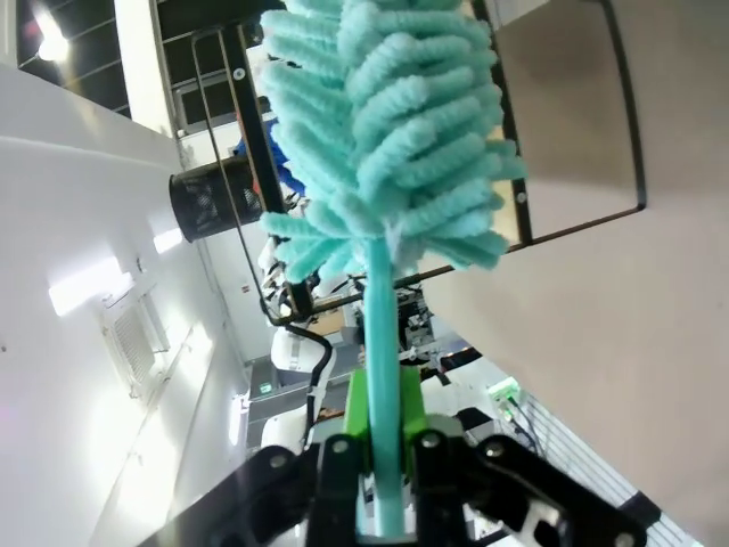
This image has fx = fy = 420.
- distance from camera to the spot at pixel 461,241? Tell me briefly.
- Roughly 129mm.
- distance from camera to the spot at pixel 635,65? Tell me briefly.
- Roughly 268mm.
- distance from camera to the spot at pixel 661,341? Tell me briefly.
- Roughly 365mm.
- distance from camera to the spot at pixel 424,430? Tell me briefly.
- Roughly 105mm.
